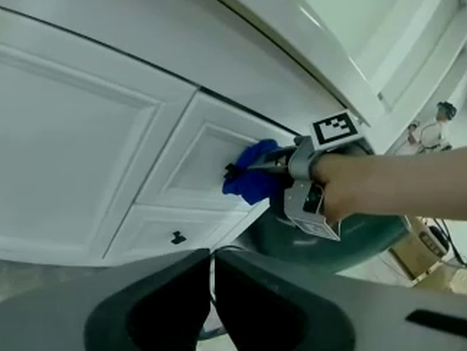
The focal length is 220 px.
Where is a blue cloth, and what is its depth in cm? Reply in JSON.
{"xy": [255, 185], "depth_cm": 33.2}
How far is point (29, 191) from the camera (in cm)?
24.9
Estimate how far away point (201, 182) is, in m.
0.354
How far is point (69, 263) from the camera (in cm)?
38.9
